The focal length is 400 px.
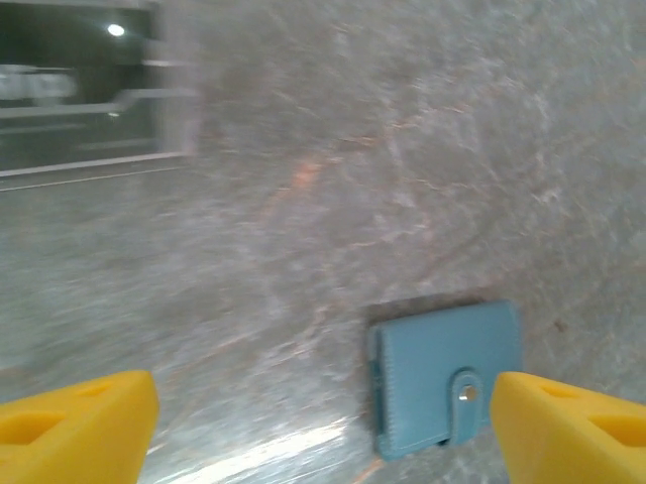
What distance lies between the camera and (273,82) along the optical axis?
7.95 inches

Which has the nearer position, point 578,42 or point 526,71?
point 526,71

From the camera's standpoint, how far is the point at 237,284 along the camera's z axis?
19.2 cm

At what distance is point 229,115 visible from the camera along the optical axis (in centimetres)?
19.2

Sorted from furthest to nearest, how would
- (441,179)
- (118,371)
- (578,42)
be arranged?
(578,42) → (441,179) → (118,371)

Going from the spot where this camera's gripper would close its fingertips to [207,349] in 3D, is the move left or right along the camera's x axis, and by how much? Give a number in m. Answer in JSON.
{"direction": "left", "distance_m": 0.053}

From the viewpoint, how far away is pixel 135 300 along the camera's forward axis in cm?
17.2

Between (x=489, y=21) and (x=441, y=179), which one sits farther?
(x=489, y=21)

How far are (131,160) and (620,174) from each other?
1.276 feet

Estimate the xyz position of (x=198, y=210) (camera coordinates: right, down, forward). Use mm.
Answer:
(-56, -15, 184)

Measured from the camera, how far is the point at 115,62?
0.139m

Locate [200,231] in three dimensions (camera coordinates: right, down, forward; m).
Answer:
(-0.055, -0.005, 0.185)

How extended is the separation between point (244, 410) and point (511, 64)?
0.947 feet

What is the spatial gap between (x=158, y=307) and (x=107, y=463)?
0.107 metres

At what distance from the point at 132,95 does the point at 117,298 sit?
0.084 metres

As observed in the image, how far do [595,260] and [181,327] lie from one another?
32.7cm

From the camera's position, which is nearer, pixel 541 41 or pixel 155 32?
pixel 155 32

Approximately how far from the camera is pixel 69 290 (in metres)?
0.161

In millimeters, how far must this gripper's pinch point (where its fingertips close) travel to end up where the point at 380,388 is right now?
135

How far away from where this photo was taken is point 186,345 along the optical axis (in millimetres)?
181

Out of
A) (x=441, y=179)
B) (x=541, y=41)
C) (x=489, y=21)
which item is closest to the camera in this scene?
(x=441, y=179)

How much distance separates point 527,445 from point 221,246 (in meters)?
0.146

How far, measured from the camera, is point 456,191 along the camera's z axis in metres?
0.258

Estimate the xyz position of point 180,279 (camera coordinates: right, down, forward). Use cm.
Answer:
(-6.3, 1.7, 18.0)

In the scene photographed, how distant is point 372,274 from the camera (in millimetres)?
227

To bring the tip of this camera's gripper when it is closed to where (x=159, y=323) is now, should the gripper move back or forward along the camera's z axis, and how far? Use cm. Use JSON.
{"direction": "forward", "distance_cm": 8.3}

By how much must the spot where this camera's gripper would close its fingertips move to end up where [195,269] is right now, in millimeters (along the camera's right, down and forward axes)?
(-58, -22, 90)
